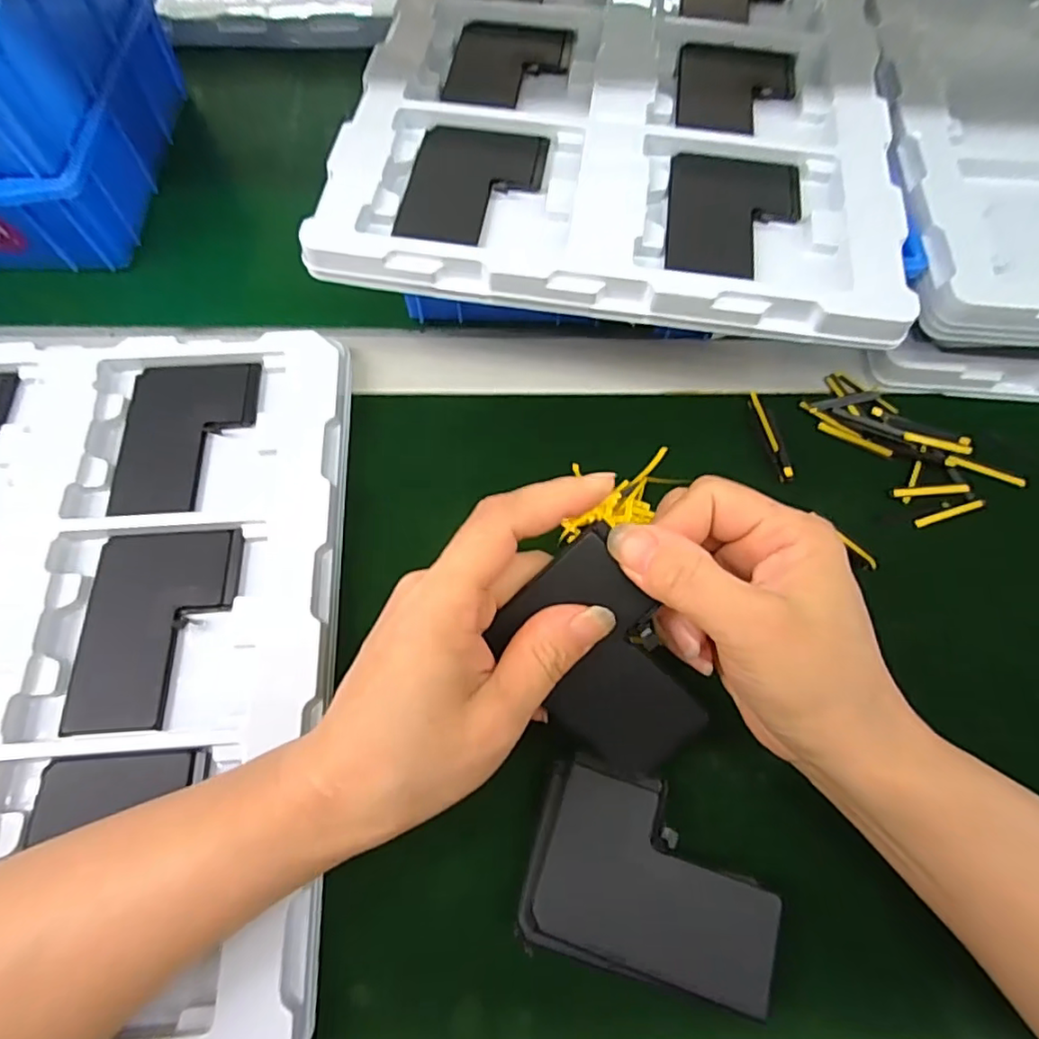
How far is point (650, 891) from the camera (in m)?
0.224
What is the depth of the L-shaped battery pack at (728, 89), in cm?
33.5
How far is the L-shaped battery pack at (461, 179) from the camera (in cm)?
29.8
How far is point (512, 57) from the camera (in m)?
0.338
